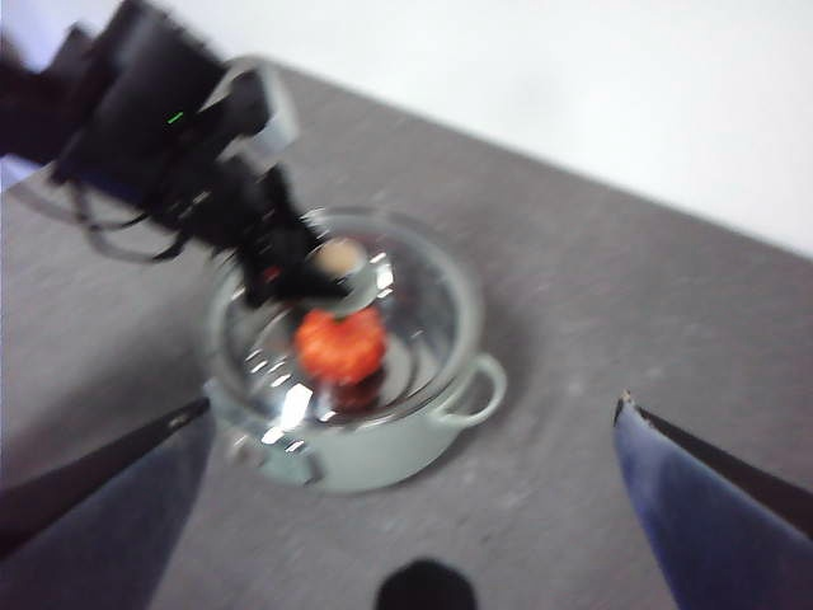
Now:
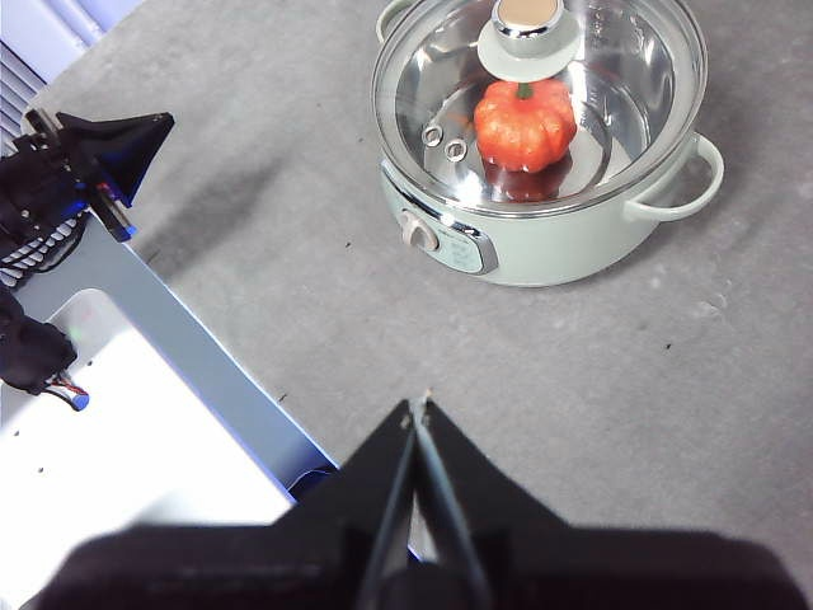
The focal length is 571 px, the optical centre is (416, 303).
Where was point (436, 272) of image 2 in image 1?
[264, 487]
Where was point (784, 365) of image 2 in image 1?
[581, 546]
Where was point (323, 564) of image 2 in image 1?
on the gripper
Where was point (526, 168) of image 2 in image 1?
[346, 381]
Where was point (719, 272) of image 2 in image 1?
[519, 463]
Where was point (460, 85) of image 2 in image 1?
[286, 309]
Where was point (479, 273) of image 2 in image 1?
[306, 485]
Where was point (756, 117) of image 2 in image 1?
[530, 330]
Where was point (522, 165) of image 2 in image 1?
[343, 379]
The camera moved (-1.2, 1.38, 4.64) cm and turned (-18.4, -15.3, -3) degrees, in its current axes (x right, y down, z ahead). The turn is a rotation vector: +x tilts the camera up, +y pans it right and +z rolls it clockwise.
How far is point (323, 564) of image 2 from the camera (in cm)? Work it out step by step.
In image 1: it moves with the camera, so can't triangulate
Estimated depth ≈ 5.3 cm
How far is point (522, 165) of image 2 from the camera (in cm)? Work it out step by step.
In image 1: (343, 379)
Lens distortion: small
With the camera's turn undone = (343, 379) rotated by (18.4, 15.3, 3) degrees = (499, 193)
Shift in y = 193 − 165 = 28 px
Pixels from centre = 193 − 303 = -110 px
Depth = (focal length × move down − pixels from centre × move ahead) / shift = (571 × 1.38 − (-110) × 4.64) / 28 = (787.98 − (-510.4)) / 28 = 1298.38 / 28 = 46.4 cm
